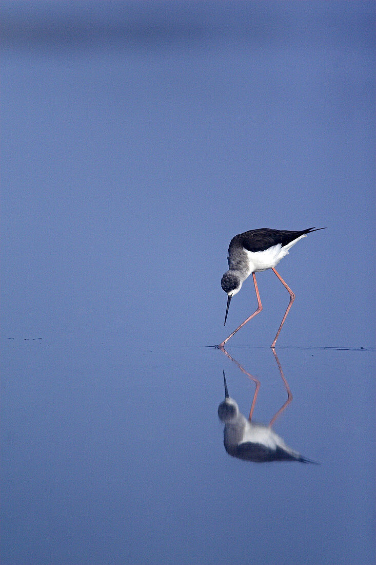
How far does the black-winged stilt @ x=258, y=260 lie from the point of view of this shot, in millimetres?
1820 millimetres
